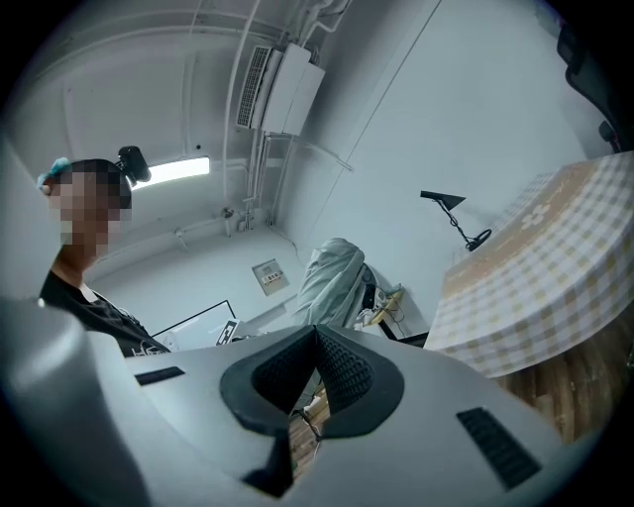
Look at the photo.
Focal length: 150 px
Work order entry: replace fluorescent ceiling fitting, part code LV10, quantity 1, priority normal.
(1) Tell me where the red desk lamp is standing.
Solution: The desk lamp is black, not red, and it stands by the table on the right, against the white wall.
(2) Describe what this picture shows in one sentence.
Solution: A fisheye view from a gripper shows a white-walled room with a person with a blurred face on the left, a cloth-covered table with a black lamp on the right, and pipes and a white unit up near the ceiling.
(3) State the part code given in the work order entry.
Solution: The part code is LV10.
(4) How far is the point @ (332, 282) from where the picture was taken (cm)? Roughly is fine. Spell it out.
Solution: seventeen centimetres
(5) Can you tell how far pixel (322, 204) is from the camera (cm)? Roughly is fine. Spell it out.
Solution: two hundred two centimetres
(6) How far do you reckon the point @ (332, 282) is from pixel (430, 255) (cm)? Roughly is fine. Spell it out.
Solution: one hundred forty-five centimetres
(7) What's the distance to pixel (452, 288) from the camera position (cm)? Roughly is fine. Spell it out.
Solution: fifty-eight centimetres
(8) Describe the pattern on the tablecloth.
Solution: It has a checked pattern in white and pale beige-yellow, with a tan strip bearing a white flower design.
